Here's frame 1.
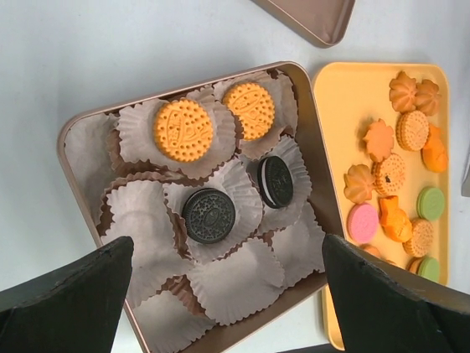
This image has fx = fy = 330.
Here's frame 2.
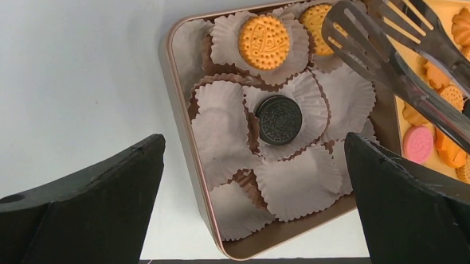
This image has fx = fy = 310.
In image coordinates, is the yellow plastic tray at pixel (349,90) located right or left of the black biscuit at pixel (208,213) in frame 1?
Right.
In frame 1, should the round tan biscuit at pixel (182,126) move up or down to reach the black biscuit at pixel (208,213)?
Down.
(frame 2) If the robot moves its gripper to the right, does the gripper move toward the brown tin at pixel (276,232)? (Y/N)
Y.
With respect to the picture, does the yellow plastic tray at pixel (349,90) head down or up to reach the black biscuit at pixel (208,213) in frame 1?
Down.
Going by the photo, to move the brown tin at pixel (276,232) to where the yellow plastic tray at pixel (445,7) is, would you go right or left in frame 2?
Right.
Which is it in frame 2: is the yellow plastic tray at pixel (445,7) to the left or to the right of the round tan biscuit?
Right.
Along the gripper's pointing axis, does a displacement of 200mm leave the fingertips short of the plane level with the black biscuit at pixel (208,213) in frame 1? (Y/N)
N.
